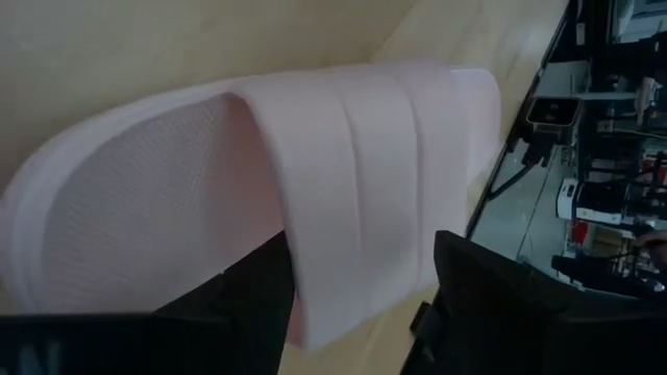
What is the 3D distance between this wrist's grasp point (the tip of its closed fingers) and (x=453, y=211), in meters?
0.036

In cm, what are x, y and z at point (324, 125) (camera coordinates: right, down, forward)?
(-0.3, -1.6, 8.4)

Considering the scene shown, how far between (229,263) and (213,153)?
37mm

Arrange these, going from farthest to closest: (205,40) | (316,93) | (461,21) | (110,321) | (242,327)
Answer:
(461,21)
(205,40)
(316,93)
(242,327)
(110,321)

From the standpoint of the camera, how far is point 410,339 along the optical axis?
26.0 cm

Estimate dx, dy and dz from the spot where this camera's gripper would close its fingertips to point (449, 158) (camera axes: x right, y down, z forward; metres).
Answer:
(0.028, -0.030, 0.002)

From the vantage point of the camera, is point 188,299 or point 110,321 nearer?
point 110,321

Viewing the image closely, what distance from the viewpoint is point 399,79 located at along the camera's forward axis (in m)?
0.104

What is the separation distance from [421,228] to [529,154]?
29.1 cm

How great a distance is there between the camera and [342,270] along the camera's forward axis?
0.320ft

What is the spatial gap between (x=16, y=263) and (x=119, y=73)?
53 millimetres

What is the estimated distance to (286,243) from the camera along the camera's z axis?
0.308ft

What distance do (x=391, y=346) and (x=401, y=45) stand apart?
7.94 inches

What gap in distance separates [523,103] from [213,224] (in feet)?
1.265

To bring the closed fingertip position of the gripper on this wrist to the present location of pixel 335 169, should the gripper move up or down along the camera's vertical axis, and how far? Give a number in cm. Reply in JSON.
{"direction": "up", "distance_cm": 2.5}

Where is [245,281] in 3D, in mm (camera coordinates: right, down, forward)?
(-19, 19, 71)

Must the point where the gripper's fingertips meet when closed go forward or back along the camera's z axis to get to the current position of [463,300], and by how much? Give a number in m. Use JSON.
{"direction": "back", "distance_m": 0.022}

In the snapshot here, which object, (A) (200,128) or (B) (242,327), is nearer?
(B) (242,327)

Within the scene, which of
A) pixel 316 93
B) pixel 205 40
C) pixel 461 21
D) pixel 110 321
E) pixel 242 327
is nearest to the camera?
pixel 110 321

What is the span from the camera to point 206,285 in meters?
0.069

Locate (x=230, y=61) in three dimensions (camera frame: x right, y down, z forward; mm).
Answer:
(-37, -45, 117)

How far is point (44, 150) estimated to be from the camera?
0.073 m

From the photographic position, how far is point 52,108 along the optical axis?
0.083 m

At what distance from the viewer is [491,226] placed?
1.246 feet

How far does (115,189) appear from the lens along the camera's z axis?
0.079m

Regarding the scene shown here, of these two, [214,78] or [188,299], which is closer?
[188,299]

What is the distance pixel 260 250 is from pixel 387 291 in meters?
0.048
